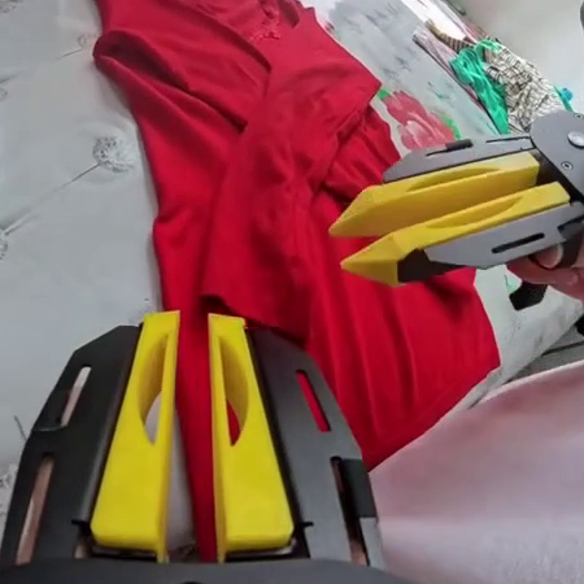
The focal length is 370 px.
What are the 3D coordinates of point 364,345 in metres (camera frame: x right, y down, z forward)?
(0.057, 0.041, 0.284)

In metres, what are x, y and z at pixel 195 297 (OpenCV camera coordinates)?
(-0.060, 0.003, 0.223)

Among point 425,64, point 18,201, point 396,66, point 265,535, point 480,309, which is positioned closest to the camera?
point 265,535

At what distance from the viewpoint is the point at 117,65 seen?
0.811ft

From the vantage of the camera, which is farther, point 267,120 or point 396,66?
point 396,66

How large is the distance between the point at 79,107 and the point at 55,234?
11.8cm

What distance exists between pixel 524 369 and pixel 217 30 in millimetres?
607

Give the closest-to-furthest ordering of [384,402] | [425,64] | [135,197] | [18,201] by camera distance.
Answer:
[18,201] → [135,197] → [384,402] → [425,64]

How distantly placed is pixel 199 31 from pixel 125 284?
0.985 feet

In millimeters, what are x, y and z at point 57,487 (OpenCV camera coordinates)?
(-44, 39, 55)

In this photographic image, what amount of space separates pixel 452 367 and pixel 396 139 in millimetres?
295

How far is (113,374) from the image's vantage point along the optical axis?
8.4cm

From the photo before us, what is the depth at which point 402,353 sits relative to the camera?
30.9 cm

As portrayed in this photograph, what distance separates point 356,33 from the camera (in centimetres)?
58.6

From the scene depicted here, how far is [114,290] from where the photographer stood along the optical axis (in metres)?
0.198

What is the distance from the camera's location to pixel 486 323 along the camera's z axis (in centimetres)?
41.1

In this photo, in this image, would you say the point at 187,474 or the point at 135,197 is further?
the point at 135,197

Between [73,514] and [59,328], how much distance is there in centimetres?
15.0

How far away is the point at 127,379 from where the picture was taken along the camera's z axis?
84 millimetres

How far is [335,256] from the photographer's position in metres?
0.307

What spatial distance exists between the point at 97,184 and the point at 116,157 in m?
0.030

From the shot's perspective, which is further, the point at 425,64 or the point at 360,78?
the point at 425,64

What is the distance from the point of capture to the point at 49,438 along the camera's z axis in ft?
0.208
